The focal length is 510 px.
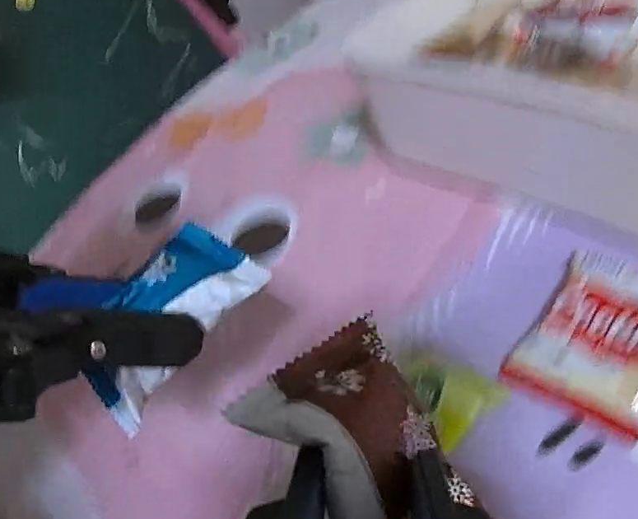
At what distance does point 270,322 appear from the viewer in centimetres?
27.4

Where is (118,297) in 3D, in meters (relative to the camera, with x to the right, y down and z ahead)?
(-0.075, 0.012, 0.177)

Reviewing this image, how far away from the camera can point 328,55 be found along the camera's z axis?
47.0cm

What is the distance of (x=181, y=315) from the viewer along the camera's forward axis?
16.3 centimetres

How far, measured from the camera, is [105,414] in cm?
26.8

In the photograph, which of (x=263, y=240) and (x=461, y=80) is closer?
(x=461, y=80)

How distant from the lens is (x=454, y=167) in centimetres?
28.9

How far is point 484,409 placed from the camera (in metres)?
0.21

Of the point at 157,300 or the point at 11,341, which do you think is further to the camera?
the point at 157,300

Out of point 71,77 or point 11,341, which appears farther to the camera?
point 71,77

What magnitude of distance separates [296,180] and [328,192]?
3.0 centimetres

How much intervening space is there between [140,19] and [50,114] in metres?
0.19

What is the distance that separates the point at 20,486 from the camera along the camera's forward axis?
0.828 feet

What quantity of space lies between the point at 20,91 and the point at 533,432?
2.230 feet

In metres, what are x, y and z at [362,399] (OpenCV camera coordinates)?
(0.011, 0.034, 0.120)

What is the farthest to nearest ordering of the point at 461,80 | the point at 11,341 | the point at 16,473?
the point at 16,473 → the point at 461,80 → the point at 11,341

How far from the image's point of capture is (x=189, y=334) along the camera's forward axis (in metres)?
0.16

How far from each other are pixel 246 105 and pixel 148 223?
148mm

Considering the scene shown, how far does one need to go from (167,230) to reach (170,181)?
62 millimetres

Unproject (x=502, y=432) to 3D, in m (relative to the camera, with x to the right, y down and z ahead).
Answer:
(0.078, 0.073, 0.196)

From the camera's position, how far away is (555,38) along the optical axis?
31.3cm

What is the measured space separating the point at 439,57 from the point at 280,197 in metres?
0.14

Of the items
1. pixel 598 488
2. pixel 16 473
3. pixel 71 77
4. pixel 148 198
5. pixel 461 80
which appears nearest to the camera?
pixel 598 488
